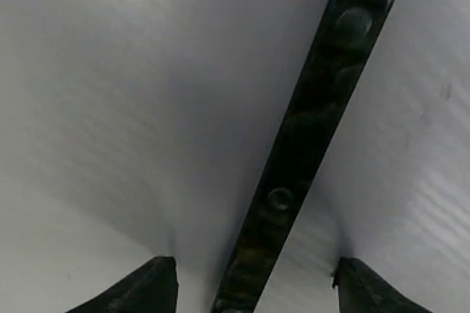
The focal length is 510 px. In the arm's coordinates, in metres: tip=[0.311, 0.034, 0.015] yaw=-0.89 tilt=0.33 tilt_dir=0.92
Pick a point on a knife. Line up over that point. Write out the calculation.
Knife: pixel (360, 0)
Going straight down, the gripper lands at: (255, 267)
Error right in the picture ≈ 0.023 m
Error up in the picture ≈ 0.075 m
Picture right, in the arm's axes = (cos(yaw), sin(yaw)) = (cos(-0.89), sin(-0.89)) = (0.629, -0.777)
Picture up, in the arm's axes = (-sin(yaw), cos(yaw)) = (0.777, 0.629)
Move = error right · picture right + error up · picture up = 0.023 · (0.629, -0.777) + 0.075 · (0.777, 0.629) = (0.073, 0.029) m
Target = tip + move = (0.311, 0.034) + (0.073, 0.029) = (0.384, 0.063) m
Length of the move = √(0.073² + 0.029²) = 0.079 m
Already lined up (within 0.02 m)? 0.079 ≥ 0.02, so no
